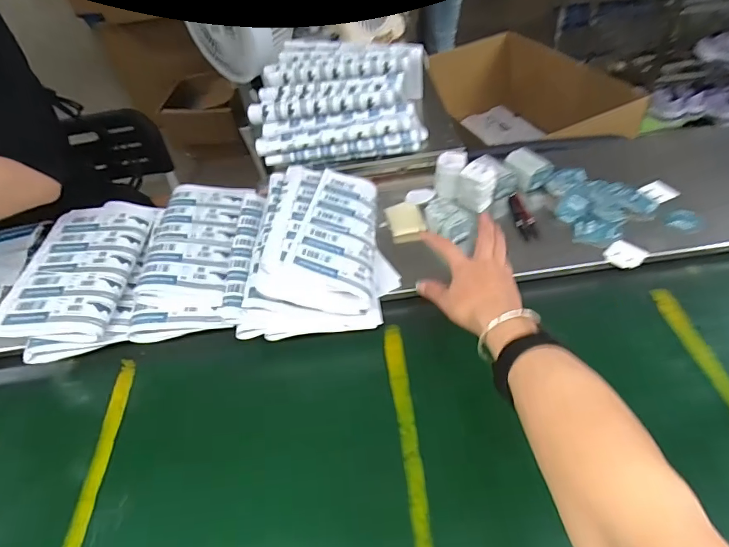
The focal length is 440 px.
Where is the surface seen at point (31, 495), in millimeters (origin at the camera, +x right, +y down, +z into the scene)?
(-552, 368, 726)

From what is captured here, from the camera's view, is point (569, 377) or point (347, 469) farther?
point (347, 469)

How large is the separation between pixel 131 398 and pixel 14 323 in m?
0.172

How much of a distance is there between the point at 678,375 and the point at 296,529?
47.9 cm

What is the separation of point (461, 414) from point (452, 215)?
0.884ft

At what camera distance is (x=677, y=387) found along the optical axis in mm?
502

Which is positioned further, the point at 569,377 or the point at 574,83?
the point at 574,83

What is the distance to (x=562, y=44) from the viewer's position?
229.2 centimetres

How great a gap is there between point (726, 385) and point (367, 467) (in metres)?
0.418

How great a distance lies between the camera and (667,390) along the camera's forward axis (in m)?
0.508

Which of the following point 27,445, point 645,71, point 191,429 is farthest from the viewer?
point 645,71

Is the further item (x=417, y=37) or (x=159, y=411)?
(x=417, y=37)

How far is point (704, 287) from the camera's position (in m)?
0.563

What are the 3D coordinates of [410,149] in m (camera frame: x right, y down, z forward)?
(0.077, -0.208, 0.732)

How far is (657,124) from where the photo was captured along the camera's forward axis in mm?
1842

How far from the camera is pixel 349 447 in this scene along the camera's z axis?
0.569 metres

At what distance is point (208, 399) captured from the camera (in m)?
0.545

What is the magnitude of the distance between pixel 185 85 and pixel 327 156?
189.7 centimetres

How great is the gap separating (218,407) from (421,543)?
0.939 ft

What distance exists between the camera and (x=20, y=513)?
0.710 meters

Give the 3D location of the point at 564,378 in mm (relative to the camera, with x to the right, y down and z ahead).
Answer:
(134, 71, 293)

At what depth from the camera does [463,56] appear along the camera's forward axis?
1.707 m

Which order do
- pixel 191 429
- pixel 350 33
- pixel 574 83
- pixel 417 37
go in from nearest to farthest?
pixel 191 429 → pixel 350 33 → pixel 574 83 → pixel 417 37
